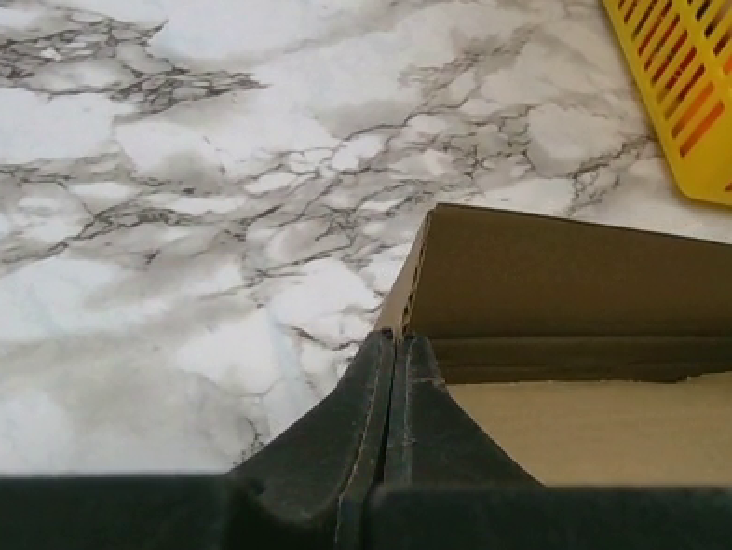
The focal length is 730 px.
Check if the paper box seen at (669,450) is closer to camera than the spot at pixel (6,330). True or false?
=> True.
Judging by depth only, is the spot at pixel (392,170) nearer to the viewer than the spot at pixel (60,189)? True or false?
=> False.
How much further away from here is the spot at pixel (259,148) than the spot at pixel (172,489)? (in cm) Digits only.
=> 29.3
